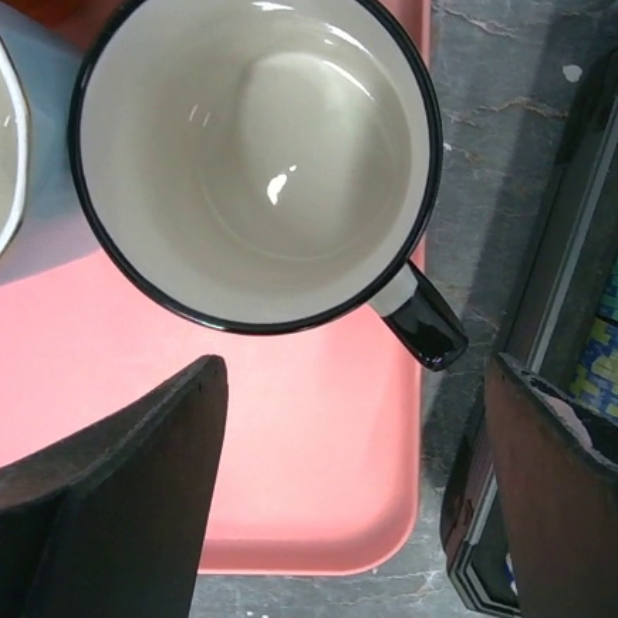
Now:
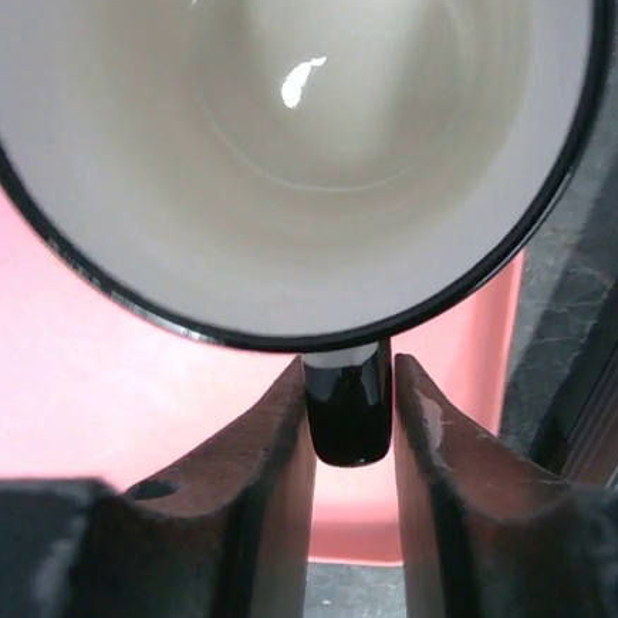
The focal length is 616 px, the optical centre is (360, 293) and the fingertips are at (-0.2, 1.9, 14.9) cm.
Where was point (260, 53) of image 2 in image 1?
[252, 168]
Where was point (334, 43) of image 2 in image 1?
[301, 155]
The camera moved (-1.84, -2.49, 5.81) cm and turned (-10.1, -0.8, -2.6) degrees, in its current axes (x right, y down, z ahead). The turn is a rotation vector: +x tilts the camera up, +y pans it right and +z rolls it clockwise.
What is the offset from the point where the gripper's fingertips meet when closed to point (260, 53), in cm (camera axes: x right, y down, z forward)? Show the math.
Same point in image 1: (252, 168)
Lens distortion: small
With the camera's turn undone = (252, 168) rotated by (10.1, 0.8, 2.6) degrees = (264, 45)
Shift in y = 45 - 53 = -8 px, too small to triangulate
Depth by eye: about 14.8 cm
Right of the camera = (x - centre x) * depth / focal length = (260 - 360) * 14.8 / 616 = -2.4 cm
Down from the camera = (y - centre y) * depth / focal length = (53 - 293) * 14.8 / 616 = -5.8 cm
From the fingertips = (right, down, depth) - fingertips = (-2.4, -5.8, 14.8) - (-0.2, 1.9, 14.9) = (-2.2, -7.7, -0.1) cm
Is that point where the fingertips would close? no
